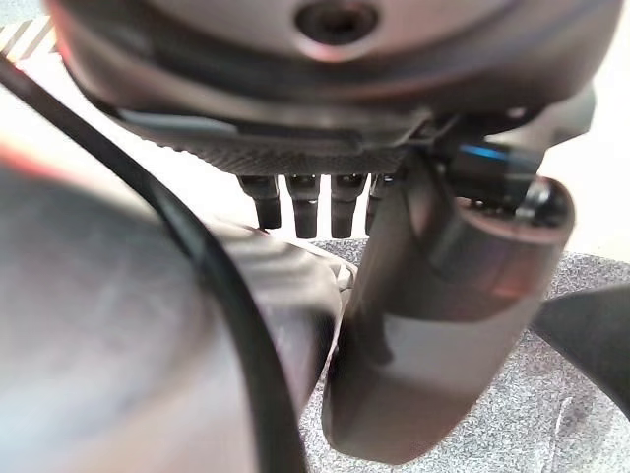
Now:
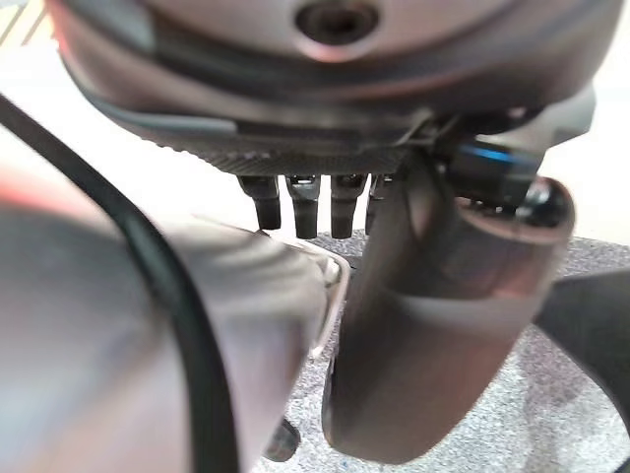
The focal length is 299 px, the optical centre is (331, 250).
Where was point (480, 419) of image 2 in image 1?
[489, 436]
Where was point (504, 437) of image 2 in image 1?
[513, 455]
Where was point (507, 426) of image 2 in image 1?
[516, 444]
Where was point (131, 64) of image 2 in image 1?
on the gripper
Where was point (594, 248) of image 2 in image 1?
[602, 266]
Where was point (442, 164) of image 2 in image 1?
on the gripper
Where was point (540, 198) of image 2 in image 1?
on the gripper
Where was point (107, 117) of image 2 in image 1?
on the gripper
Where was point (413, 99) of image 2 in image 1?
on the gripper
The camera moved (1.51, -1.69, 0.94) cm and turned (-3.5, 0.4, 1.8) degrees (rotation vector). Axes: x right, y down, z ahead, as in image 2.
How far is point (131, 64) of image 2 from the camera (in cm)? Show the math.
In image 1: it moves with the camera, so can't triangulate
Estimated depth ≈ 4.6 cm
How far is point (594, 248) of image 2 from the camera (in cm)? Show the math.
In image 1: (602, 266)
Lens distortion: small
Without the rotation = (602, 266) rotated by (3.5, -0.4, -1.8) degrees = (598, 239)
Parallax in y = 239 - 248 = -9 px, too small to triangulate
Estimated depth ≈ 51.4 cm
